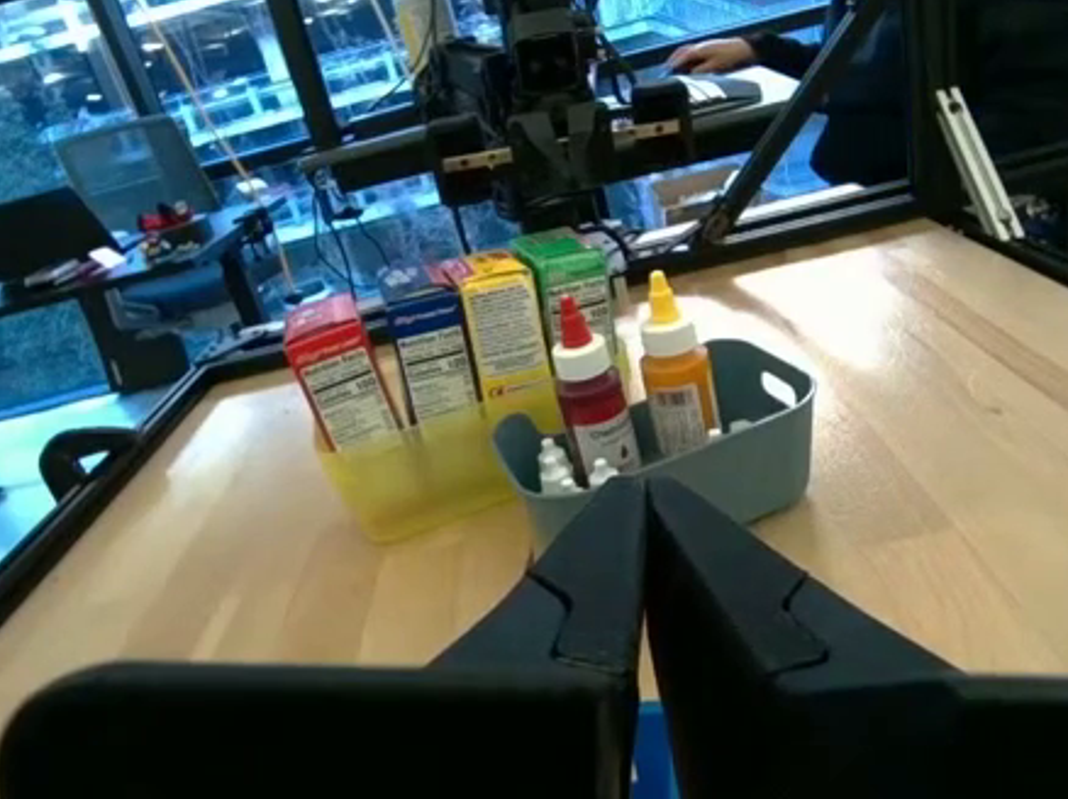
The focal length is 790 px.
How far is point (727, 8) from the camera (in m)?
3.30
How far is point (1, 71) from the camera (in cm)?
330.4
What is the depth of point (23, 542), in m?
0.52
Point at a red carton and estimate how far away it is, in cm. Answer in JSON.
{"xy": [330, 356], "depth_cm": 42.3}
